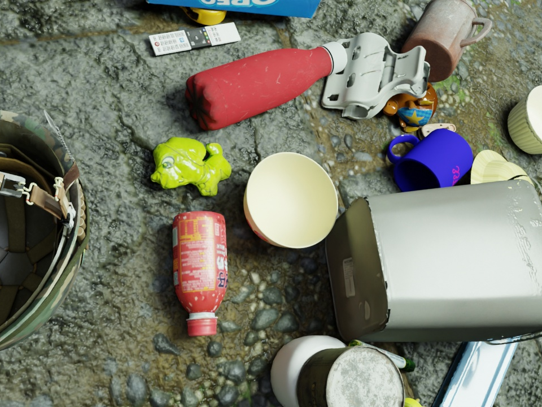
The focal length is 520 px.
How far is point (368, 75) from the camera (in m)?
0.713
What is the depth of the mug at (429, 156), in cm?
75.8
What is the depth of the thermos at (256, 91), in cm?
69.1
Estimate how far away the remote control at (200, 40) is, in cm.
69.6
